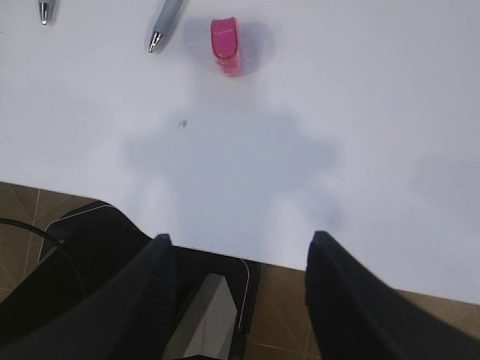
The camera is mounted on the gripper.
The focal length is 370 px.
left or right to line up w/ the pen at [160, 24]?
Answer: My answer: left.
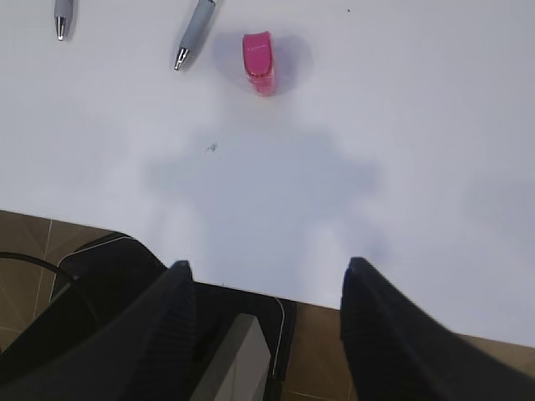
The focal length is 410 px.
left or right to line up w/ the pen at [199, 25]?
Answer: My answer: left.
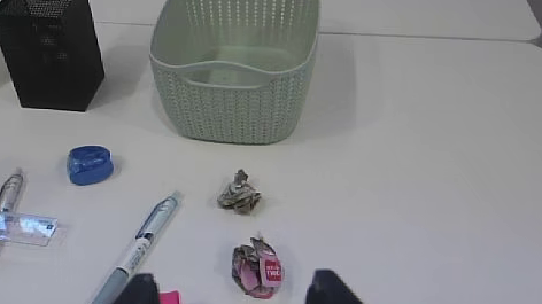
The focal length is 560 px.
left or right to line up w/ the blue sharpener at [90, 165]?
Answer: My answer: left.
